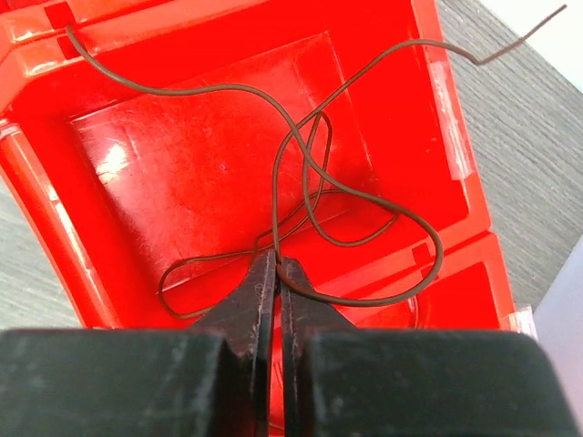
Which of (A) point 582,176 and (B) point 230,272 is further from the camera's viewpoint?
(A) point 582,176

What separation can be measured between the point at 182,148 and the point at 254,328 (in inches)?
5.72

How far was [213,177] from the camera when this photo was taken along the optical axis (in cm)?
20.9

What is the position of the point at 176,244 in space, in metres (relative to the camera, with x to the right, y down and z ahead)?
(-0.062, 0.014, 0.210)

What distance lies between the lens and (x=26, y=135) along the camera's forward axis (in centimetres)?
14.6

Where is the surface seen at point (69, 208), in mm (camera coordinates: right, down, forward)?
(-89, -4, 155)

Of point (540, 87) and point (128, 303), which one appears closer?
point (128, 303)

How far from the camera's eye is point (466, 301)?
0.19 m

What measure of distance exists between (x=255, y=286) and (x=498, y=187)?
0.706 ft

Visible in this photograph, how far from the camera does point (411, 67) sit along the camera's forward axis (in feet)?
0.53

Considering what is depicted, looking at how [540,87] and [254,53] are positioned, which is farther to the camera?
[540,87]

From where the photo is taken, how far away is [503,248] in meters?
0.27

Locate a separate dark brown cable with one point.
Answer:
(325,205)

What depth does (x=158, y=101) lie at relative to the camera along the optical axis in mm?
197

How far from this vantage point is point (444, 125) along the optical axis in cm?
15.7

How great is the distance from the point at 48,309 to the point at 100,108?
0.354 feet

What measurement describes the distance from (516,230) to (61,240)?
0.27 m

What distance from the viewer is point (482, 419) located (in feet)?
0.10

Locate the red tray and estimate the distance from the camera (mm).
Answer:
(198, 154), 206 mm
